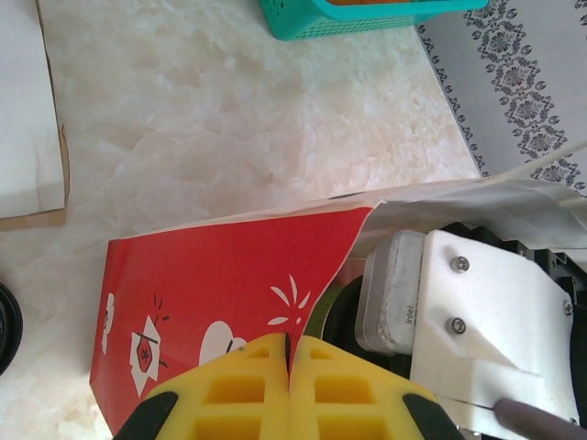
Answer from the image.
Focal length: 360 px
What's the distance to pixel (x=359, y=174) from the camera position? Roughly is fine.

46cm.

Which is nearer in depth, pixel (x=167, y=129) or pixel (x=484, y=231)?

Pixel (x=484, y=231).

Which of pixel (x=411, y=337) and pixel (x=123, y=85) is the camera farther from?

Pixel (x=123, y=85).

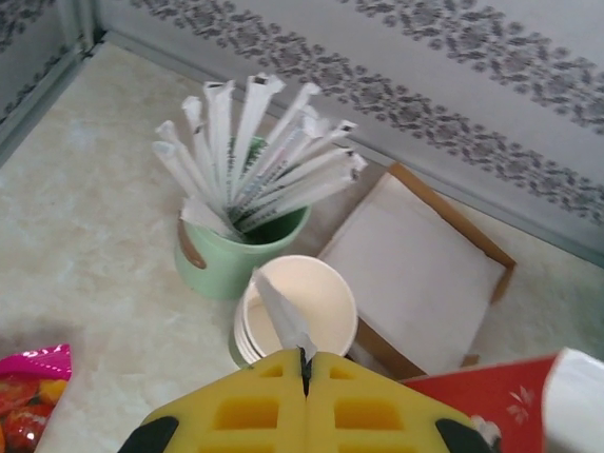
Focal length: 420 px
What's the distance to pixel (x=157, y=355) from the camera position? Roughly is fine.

41cm.

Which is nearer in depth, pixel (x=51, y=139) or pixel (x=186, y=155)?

Pixel (x=186, y=155).

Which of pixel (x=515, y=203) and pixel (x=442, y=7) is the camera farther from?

Pixel (x=515, y=203).

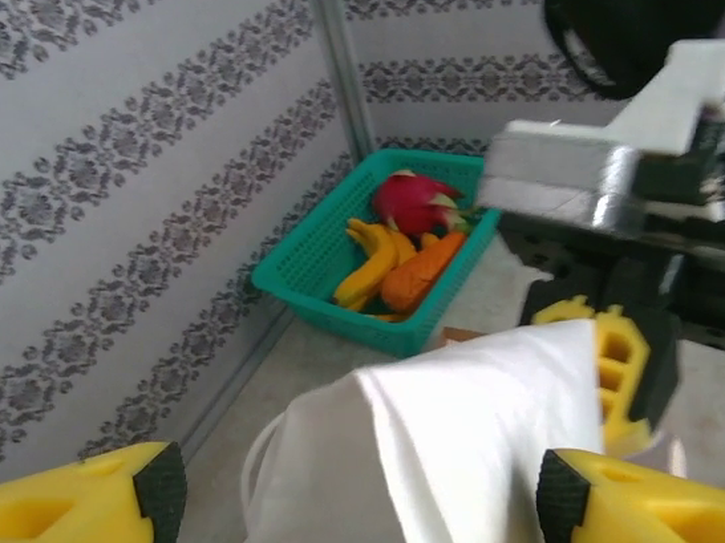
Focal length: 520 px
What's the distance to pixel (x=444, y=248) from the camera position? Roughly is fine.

69cm.

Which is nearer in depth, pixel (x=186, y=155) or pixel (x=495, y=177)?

Pixel (x=495, y=177).

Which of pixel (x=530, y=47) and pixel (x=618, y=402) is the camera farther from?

Pixel (x=530, y=47).

